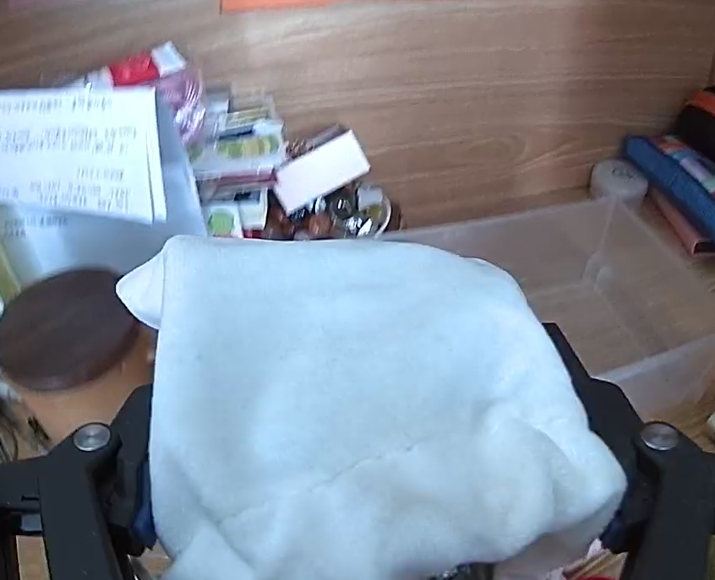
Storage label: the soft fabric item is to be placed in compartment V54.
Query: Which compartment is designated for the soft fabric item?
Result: The soft fabric item is designated for compartment V54.
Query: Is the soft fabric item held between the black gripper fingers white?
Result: Yes, it is white.
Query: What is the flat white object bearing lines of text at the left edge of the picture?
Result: A sheet of paper
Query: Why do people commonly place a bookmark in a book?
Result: People use a bookmark so that they can easily return to the page where they stopped reading.
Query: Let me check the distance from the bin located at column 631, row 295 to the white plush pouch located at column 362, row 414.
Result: 36.7 centimeters
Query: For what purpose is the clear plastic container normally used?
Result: Storing and organising items
